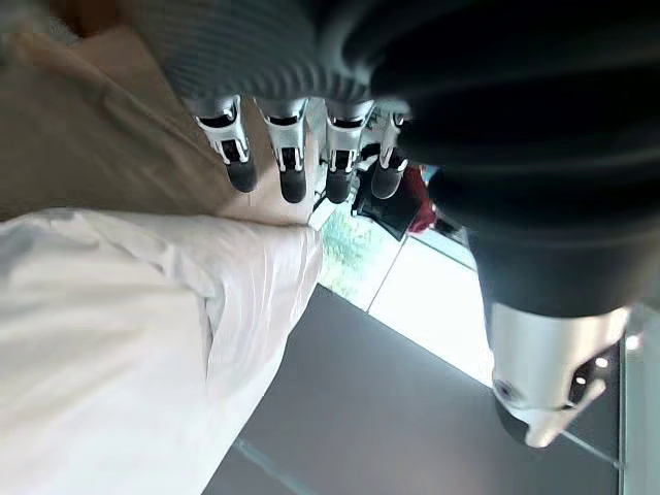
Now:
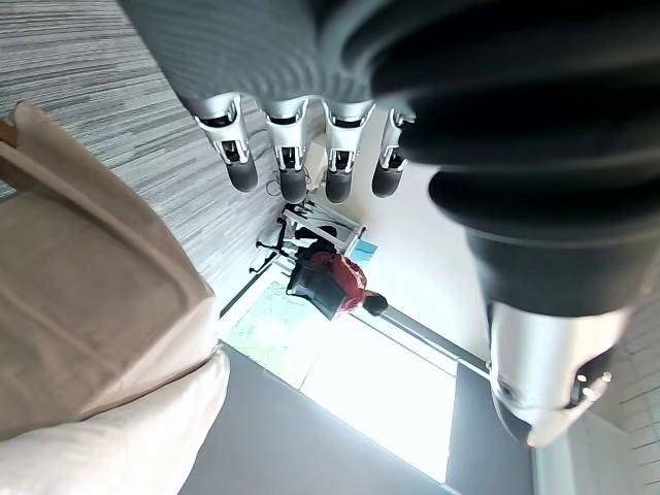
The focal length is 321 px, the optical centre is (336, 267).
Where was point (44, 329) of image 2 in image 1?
[172, 140]
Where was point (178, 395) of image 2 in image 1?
[293, 237]
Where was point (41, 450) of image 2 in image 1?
[194, 226]
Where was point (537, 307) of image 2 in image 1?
on the gripper
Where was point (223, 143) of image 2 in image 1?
on the gripper
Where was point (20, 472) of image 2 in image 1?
[179, 238]
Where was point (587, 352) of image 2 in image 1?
on the gripper
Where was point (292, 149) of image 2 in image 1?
on the gripper
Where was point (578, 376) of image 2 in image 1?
on the gripper
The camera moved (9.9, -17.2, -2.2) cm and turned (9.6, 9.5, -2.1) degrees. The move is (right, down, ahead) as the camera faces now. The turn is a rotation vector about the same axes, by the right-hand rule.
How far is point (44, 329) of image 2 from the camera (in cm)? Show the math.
Match in image 1: (172, 140)
Lens distortion: small
Corrected for the turn = (172, 140) rotated by (-9.6, -9.5, 2.1) degrees = (114, 182)
Parallax in y = 182 − 329 = -147 px
Pixels from centre = 182 − 267 = -85 px
Depth = (focal length × move down − pixels from centre × move ahead) / parallax = (321 × (-17.2) − (-85) × (-2.2)) / (-147) = (-5521.2 − 187) / (-147) = -5708.2 / (-147) = 38.8 cm
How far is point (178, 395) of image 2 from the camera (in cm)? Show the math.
Match in image 1: (293, 237)
Lens distortion: small
Corrected for the turn = (293, 237) rotated by (-9.6, -9.5, 2.1) degrees = (237, 288)
Parallax in y = 288 − 395 = -107 px
Pixels from centre = 288 − 267 = 21 px
Depth = (focal length × move down − pixels from centre × move ahead) / parallax = (321 × (-17.2) − 21 × (-2.2)) / (-107) = (-5521.2 − (-46.2)) / (-107) = -5475 / (-107) = 51.2 cm
